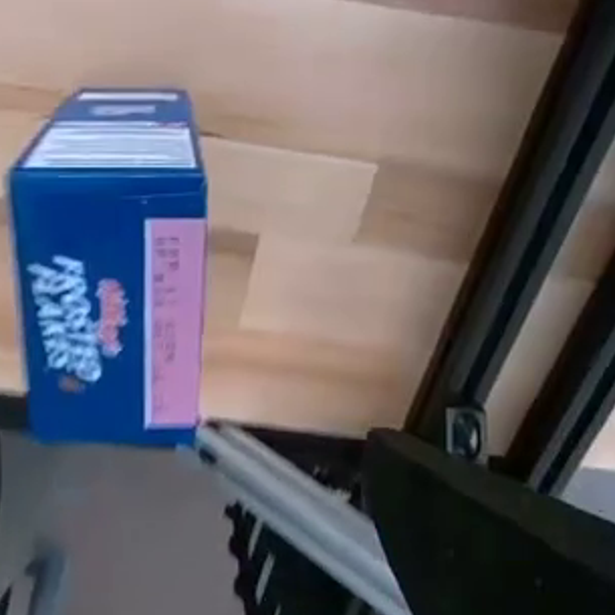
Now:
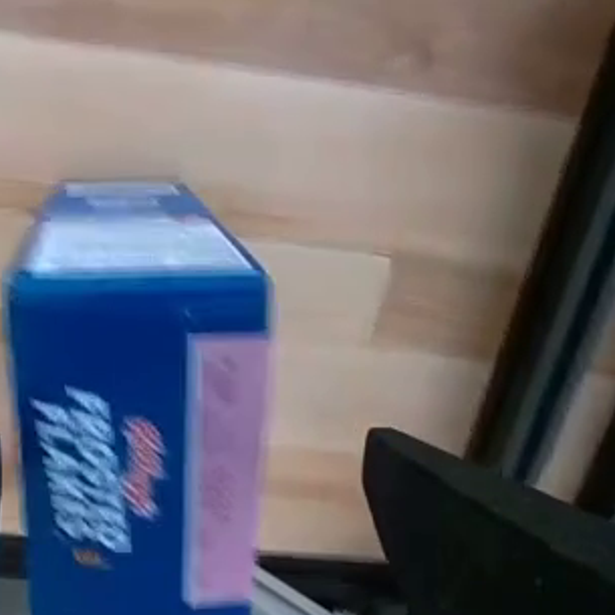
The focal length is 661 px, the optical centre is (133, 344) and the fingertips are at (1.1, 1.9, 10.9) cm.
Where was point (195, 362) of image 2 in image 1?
[148, 237]
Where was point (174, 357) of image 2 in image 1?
[135, 234]
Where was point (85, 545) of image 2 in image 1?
[68, 374]
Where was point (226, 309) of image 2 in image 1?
[175, 199]
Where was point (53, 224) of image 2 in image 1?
[55, 125]
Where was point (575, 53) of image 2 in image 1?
out of view
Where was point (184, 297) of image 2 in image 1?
[142, 187]
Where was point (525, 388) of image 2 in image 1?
[490, 289]
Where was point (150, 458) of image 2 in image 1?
[117, 310]
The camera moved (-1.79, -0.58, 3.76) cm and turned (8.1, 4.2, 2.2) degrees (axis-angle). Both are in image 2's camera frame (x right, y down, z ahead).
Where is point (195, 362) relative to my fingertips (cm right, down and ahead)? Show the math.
In image 1: (148, 237)
Lens distortion: small
Without the rotation = (148, 237) rotated by (-8.1, -4.2, -2.2) degrees = (97, 332)
Shift in x = 97 − 195 = -98 px
Pixels from centre = 97 − 133 = -36 px
Depth = (focal length × move right − pixels from centre × move ahead) / shift = (661 × (-1.79) − (-36) × 3.76) / (-98) = (-1183.19 − (-135.36)) / (-98) = -1047.83 / (-98) = 10.7 cm
Right of the camera = (x − centre x) × depth / focal length = (195 − 133) × 10.7 / 661 = 1.0 cm
Down from the camera = (y − centre y) × depth / focal length = (362 − 344) × 10.7 / 661 = 0.3 cm
From the fingertips = (right, down, depth) − fingertips = (1.0, 0.3, 10.7) − (1.1, 1.9, 10.9) = (-0.1, -1.6, -0.2) cm
Is that point where the fingertips would close? maybe
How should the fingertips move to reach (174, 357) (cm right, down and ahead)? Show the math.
In image 1: (135, 234)
Lens distortion: small
Without the rotation = (135, 234) rotated by (-8.1, -4.2, -2.2) degrees = (84, 329)
Shift in x = 84 − 174 = -90 px
Pixels from centre = 84 − 133 = -49 px
Depth = (focal length × move right − pixels from centre × move ahead) / shift = (661 × (-1.79) − (-49) × 3.76) / (-90) = (-1183.19 − (-184.24)) / (-90) = -998.95 / (-90) = 11.1 cm
Right of the camera = (x − centre x) × depth / focal length = (174 − 133) × 11.1 / 661 = 0.7 cm
Down from the camera = (y − centre y) × depth / focal length = (357 − 344) × 11.1 / 661 = 0.2 cm
From the fingertips = (right, down, depth) − fingertips = (0.7, 0.2, 11.1) − (1.1, 1.9, 10.9) = (-0.4, -1.7, 0.2) cm
Is that point where the fingertips would close? maybe
